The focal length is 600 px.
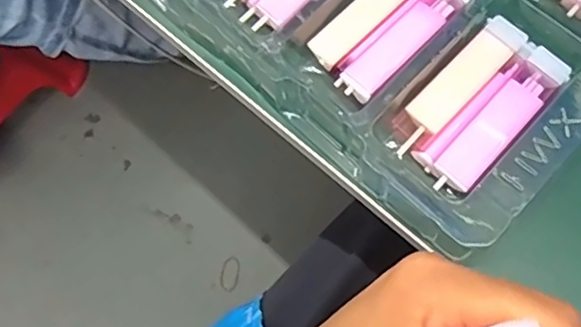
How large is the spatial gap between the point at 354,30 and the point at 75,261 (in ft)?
3.632

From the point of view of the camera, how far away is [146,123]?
1178 mm

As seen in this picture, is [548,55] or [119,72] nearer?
[548,55]

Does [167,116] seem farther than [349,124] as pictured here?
Yes

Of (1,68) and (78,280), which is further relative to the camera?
(78,280)

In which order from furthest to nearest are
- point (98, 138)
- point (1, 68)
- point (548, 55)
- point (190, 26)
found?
point (98, 138), point (1, 68), point (190, 26), point (548, 55)

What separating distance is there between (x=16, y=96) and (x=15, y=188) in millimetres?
193

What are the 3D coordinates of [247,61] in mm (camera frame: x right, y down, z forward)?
(-17, -43, 249)

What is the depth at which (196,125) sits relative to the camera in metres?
1.178

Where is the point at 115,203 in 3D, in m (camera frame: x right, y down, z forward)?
(-0.330, 0.073, 1.203)

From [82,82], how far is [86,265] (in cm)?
36.0

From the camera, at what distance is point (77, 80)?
45.32 inches

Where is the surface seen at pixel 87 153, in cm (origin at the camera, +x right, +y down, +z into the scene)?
(-37.0, -2.3, 115.8)

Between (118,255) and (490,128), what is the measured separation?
43.64 inches

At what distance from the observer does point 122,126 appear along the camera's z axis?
3.872 ft

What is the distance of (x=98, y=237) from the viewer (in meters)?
1.228

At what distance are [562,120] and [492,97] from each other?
29mm

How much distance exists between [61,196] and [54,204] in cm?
2.1

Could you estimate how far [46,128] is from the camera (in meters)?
1.172

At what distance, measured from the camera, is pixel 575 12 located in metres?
0.243

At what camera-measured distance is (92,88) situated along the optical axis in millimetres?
1182

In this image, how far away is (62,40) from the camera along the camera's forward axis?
831mm

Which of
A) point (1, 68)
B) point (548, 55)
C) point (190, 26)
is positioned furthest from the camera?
point (1, 68)
